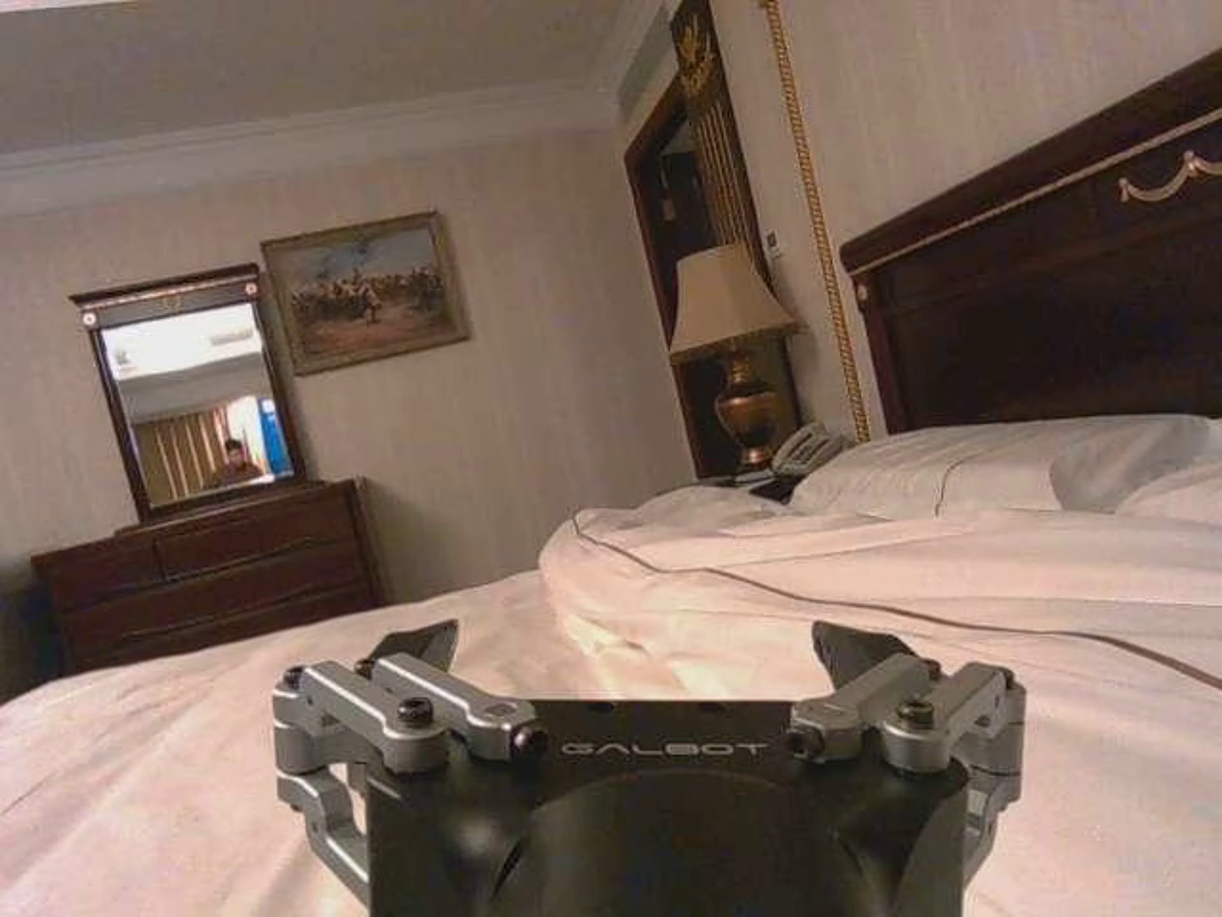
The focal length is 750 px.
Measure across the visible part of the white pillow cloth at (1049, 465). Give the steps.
Real span ~ 71.1 cm
Edge pixels: (813, 474), (1190, 460)
Apparent span = sqrt((1190 - 813)**2 + (474 - 460)**2) = 377 px
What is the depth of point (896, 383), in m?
1.89
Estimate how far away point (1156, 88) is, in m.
1.11
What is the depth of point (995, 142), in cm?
147.7
